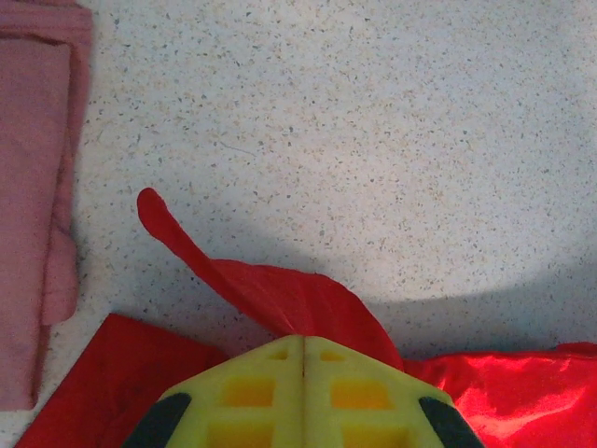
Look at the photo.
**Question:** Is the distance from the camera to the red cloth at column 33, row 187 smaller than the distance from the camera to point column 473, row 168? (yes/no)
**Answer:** Yes

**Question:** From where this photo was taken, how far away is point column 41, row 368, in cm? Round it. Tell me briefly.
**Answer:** The camera is separated from point column 41, row 368 by 22cm.

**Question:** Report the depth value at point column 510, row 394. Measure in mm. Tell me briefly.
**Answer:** Point column 510, row 394 appears at a camera distance of 273mm.

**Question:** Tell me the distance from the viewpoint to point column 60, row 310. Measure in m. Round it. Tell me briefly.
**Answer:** Point column 60, row 310 appears at a camera distance of 0.21m.

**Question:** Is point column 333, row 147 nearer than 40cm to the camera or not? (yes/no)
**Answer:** Yes

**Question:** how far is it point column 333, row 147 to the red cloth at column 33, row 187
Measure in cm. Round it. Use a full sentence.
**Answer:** The 3D distance between point column 333, row 147 and the red cloth at column 33, row 187 comes to 20cm.

